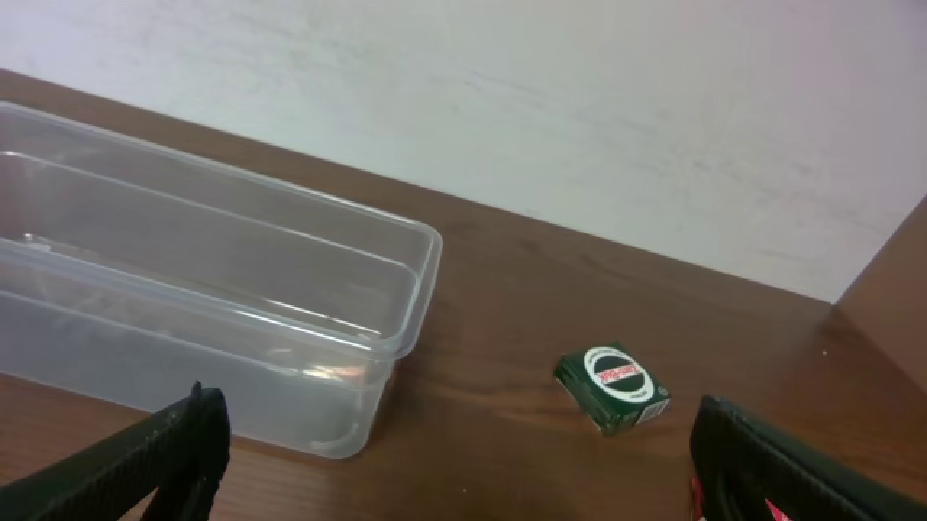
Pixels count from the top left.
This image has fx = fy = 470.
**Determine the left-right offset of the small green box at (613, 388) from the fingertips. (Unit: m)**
0.111 metres right

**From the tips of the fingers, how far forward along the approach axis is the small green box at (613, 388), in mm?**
~200 millimetres

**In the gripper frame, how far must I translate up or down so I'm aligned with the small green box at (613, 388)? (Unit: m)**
0.156 metres down

